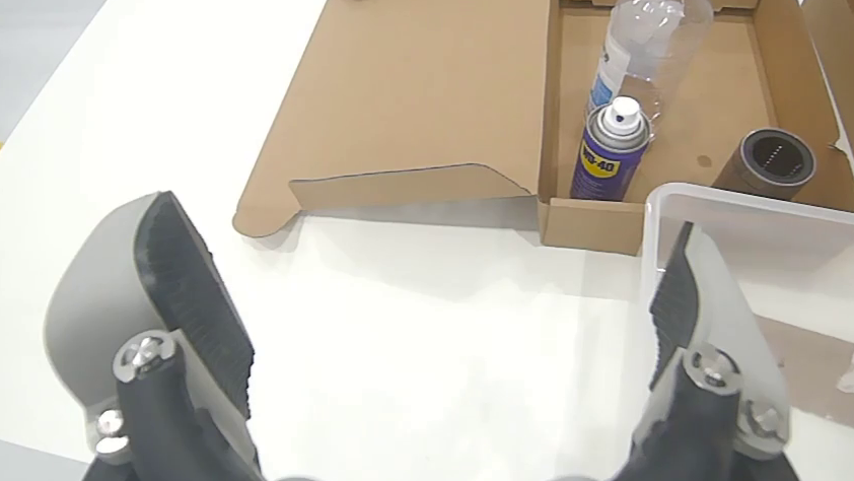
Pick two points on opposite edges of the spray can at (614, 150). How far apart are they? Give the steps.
Real size ≈ 4.1 cm
Endpoints: (581, 142), (641, 157)
Size in pixels = √((641 - 581)² + (157 - 142)²) = 62 px
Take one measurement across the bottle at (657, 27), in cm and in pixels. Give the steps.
Real size ≈ 6.2 cm
Endpoints: (614, 7), (698, 47)
Size in pixels = √((698 - 614)² + (47 - 7)²) = 93 px
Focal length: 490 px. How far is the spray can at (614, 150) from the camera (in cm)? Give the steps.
Depth = focal length × real size / size in pixels = 490 × 4.1 / 62 = 32.4 cm
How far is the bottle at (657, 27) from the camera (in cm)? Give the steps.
Depth = focal length × real size / size in pixels = 490 × 6.2 / 93 = 32.7 cm
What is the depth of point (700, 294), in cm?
9.7
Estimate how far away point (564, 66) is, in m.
0.49
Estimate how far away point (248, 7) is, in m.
0.60
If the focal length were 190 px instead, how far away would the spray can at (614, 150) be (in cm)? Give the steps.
Depth = focal length × real size / size in pixels = 190 × 4.1 / 62 = 12.6 cm
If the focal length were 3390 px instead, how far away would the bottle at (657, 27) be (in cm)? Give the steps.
Depth = focal length × real size / size in pixels = 3390 × 6.2 / 93 = 226.0 cm
